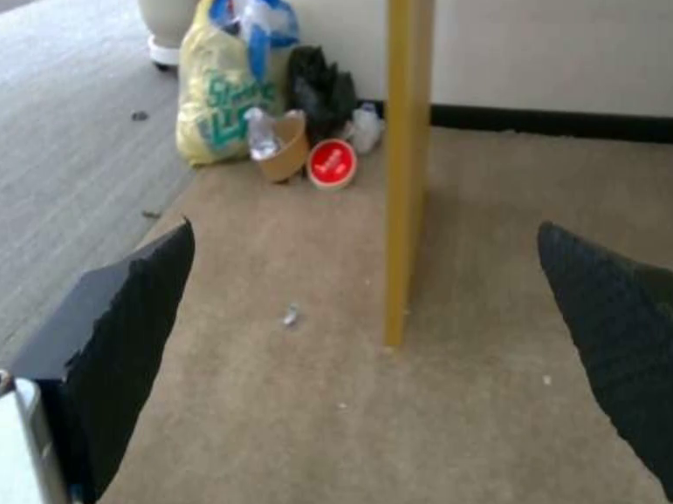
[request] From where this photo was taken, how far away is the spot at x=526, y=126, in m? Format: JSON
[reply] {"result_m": 1.068}
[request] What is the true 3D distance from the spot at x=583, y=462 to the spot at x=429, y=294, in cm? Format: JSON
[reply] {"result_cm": 28.8}
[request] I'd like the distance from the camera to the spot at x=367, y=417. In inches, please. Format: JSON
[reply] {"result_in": 22.9}
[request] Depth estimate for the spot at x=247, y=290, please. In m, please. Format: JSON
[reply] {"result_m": 0.762}
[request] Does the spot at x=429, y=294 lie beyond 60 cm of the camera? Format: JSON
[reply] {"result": true}
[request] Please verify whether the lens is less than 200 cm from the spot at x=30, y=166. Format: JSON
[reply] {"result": true}
